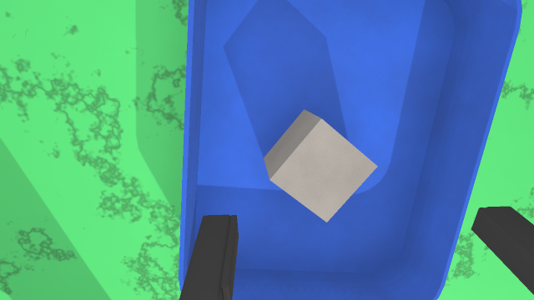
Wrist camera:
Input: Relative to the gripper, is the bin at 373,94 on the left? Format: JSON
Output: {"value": false}
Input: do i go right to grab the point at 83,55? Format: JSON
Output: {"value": false}
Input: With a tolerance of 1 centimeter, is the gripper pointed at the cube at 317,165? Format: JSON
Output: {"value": false}
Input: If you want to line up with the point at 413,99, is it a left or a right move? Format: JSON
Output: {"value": "right"}
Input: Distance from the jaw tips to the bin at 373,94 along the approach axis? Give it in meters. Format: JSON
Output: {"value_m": 0.151}
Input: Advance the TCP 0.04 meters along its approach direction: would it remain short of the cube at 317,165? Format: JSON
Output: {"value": true}
